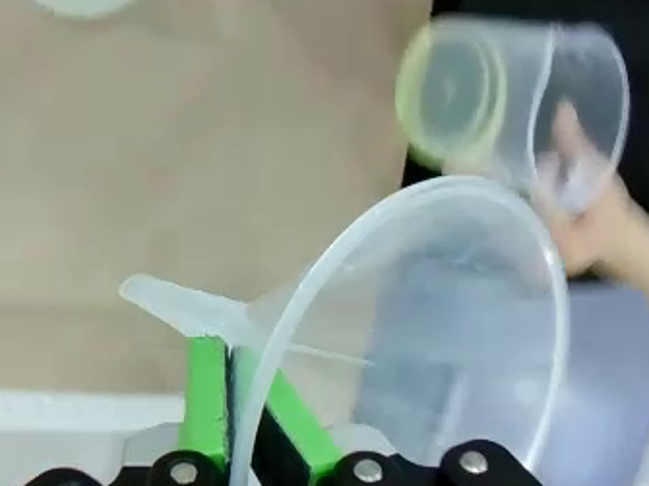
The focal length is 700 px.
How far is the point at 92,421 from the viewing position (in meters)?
0.466

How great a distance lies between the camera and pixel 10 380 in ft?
1.396

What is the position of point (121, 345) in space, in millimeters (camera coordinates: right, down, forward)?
(-139, 72, 468)

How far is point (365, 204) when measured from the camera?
0.573 m

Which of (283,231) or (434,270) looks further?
(283,231)

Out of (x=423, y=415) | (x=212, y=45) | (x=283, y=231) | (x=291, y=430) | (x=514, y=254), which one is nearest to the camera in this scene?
(x=291, y=430)

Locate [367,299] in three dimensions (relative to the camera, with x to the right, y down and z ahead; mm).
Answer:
(12, 15, 193)

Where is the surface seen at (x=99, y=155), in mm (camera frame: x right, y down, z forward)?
(-144, -56, 435)

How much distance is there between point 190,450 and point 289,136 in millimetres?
426

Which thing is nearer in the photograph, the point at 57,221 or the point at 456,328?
the point at 456,328

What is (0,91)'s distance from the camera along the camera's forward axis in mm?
389

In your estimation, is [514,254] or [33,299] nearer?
[514,254]

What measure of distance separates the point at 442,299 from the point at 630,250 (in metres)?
0.339

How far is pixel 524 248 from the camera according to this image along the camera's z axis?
0.178m

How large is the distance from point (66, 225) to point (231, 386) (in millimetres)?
331

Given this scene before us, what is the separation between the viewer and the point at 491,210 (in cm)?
16.9

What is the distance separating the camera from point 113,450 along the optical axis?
0.480 m

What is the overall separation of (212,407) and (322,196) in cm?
42.8

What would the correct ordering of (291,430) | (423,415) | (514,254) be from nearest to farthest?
1. (291,430)
2. (514,254)
3. (423,415)

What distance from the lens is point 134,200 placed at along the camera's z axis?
0.455m

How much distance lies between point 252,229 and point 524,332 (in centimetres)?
34.6

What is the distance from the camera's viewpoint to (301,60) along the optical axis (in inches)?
20.16

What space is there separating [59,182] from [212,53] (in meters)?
0.139
